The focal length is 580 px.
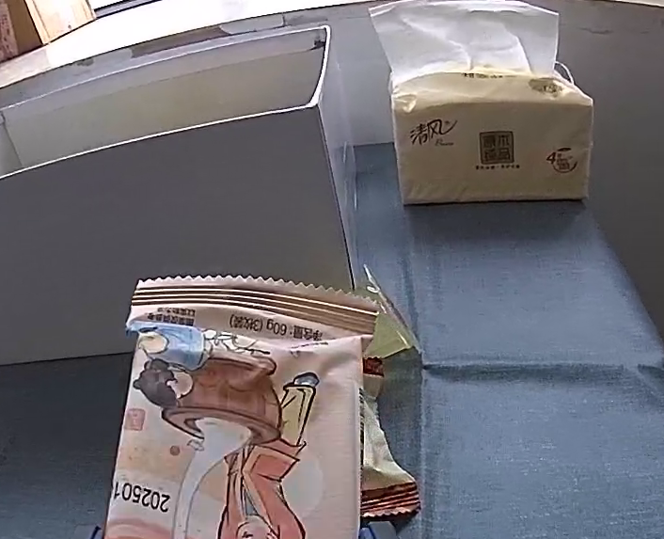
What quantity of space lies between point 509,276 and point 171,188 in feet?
0.624

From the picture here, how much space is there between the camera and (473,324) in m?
0.291

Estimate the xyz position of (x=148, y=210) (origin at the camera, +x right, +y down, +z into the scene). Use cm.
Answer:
(-8.4, -2.9, 25.8)

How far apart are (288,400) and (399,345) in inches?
5.66

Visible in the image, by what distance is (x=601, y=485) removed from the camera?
0.202 meters

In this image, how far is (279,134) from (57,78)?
14.75 inches

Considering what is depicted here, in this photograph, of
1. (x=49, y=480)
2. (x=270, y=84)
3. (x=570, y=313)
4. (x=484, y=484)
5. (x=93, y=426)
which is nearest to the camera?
(x=484, y=484)

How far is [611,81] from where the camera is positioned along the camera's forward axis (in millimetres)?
456

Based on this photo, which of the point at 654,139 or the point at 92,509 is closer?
the point at 92,509

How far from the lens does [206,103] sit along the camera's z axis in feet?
1.411

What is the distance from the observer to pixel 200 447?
0.115 meters

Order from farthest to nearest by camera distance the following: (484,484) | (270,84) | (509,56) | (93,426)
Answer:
(270,84), (509,56), (93,426), (484,484)

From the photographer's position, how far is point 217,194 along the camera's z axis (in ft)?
0.833

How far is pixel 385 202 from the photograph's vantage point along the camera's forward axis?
0.412 metres

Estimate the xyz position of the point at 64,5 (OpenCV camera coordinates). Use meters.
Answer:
(-0.425, -0.480, 0.850)

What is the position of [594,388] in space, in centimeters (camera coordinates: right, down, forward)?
(12.3, 4.8, 24.4)

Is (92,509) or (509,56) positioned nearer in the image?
(92,509)

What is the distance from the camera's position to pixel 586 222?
36.4 centimetres

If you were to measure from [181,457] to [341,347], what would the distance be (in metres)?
0.052

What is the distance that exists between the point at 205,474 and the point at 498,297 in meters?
0.229

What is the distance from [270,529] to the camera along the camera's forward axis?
0.346ft

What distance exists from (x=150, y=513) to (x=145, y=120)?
1.288 ft
